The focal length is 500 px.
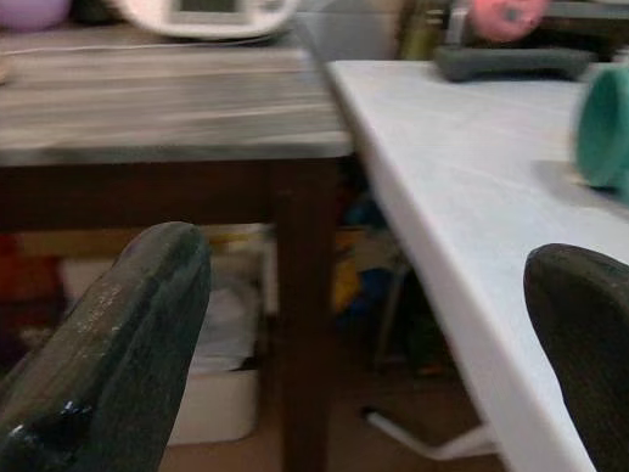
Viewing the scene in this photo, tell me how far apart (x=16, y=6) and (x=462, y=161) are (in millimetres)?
776

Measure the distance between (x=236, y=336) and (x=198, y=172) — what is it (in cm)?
51.0

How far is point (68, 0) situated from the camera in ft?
2.756

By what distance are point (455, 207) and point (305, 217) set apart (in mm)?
181

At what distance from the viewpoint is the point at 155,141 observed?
0.401m

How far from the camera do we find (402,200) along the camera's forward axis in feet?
1.132

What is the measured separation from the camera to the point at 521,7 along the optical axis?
0.642 metres

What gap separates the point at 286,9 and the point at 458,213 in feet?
1.817

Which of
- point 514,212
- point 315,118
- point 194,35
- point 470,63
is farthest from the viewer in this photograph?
point 194,35

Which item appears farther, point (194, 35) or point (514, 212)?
point (194, 35)

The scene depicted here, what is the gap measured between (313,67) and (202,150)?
300 millimetres

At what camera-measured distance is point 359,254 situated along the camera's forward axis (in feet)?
2.716

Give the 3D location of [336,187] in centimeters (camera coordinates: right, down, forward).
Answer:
(2.1, -4.4, 44.6)

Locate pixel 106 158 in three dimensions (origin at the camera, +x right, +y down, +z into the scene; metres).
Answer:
(-0.166, -0.062, 0.400)

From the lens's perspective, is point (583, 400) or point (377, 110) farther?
point (377, 110)

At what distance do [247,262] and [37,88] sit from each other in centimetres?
53.8

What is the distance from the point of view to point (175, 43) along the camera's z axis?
0.753 metres

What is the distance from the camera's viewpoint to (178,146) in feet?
1.314

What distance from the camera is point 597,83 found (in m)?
0.336

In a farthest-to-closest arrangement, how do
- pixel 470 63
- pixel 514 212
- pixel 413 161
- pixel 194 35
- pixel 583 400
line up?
pixel 194 35, pixel 470 63, pixel 413 161, pixel 514 212, pixel 583 400

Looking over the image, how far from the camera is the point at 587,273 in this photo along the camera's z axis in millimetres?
81

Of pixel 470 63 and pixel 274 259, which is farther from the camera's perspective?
pixel 470 63

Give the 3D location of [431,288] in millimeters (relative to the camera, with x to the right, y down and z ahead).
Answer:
(69, 31, 286)
